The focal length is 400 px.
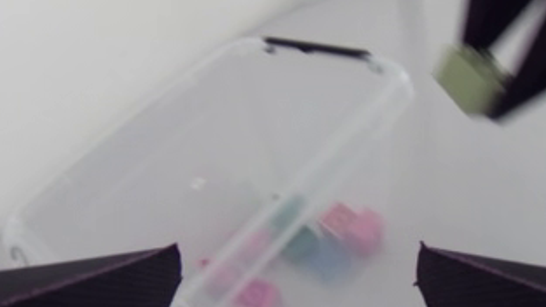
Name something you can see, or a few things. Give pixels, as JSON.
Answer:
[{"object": "clear wall", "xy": [192, 131]}]

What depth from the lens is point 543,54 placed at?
0.429 ft

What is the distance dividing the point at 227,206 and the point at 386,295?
0.600 ft

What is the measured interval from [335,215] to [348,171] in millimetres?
56

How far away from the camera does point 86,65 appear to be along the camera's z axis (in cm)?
61.5

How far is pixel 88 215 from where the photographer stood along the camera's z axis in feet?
0.978

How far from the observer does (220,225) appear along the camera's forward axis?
1.344 feet

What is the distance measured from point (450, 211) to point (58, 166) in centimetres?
60.9

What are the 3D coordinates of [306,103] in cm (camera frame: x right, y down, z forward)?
(3.0, -4.5, 35.4)

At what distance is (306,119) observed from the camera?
36.6cm

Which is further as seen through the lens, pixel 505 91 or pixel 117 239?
pixel 117 239

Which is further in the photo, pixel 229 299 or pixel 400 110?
pixel 400 110

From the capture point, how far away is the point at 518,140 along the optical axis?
0.409m

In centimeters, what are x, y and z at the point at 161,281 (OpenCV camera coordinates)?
(-2.9, 3.2, 9.4)

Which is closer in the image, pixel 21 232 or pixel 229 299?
pixel 229 299

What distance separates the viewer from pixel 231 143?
15.29 inches

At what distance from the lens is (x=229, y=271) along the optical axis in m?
0.178

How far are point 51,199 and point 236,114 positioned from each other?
0.191m
